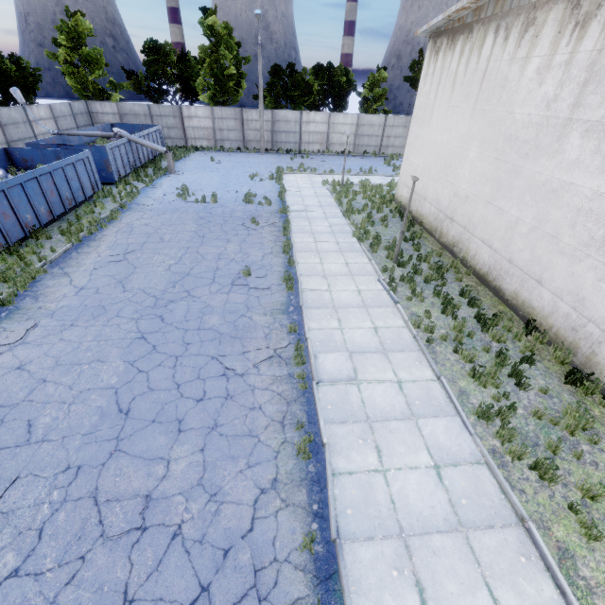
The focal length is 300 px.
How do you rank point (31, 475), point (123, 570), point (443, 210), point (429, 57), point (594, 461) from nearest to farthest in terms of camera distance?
point (123, 570) → point (31, 475) → point (594, 461) → point (443, 210) → point (429, 57)

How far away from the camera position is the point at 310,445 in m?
5.87

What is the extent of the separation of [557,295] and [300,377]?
24.3 feet

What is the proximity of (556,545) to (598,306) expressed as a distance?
5474mm

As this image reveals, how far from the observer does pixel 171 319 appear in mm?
8750

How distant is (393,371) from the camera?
297 inches

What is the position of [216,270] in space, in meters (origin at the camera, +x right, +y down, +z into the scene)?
(-3.16, -1.17, 11.16)

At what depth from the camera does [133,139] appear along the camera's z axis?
68.2 feet

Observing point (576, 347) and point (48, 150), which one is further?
point (48, 150)

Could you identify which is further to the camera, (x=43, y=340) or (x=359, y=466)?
(x=43, y=340)

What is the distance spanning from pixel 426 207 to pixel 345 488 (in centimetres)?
1385

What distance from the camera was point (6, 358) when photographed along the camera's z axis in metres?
7.30

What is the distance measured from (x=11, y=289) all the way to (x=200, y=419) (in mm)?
8091

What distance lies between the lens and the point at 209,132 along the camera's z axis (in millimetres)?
30469

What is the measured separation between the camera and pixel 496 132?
1042 cm

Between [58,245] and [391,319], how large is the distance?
43.6 feet

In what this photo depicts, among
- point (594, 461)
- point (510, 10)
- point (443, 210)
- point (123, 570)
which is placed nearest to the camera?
point (123, 570)

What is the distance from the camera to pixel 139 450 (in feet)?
18.5

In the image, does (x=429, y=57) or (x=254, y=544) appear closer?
(x=254, y=544)

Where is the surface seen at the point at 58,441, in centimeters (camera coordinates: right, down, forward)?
(-461, 263, 570)

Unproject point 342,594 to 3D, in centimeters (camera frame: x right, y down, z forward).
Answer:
(55, 401, 416)

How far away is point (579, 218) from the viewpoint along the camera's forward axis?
7.66m

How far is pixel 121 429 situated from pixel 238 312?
423 centimetres
